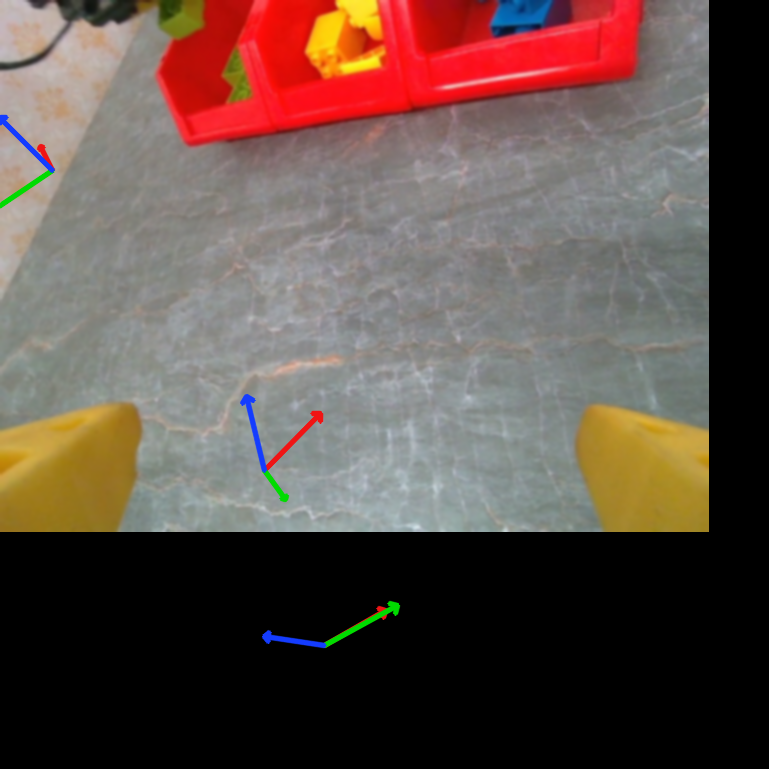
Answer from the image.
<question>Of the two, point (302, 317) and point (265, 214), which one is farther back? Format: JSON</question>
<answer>{"result": "point (265, 214)"}</answer>
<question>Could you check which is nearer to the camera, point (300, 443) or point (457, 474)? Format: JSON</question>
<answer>{"result": "point (457, 474)"}</answer>
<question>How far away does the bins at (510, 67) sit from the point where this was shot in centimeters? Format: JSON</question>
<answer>{"result_cm": 23.8}</answer>
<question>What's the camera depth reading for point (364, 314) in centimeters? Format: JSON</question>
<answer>{"result_cm": 27.1}</answer>
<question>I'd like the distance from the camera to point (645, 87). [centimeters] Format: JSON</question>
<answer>{"result_cm": 22.9}</answer>
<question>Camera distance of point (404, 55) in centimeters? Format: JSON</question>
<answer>{"result_cm": 26.1}</answer>
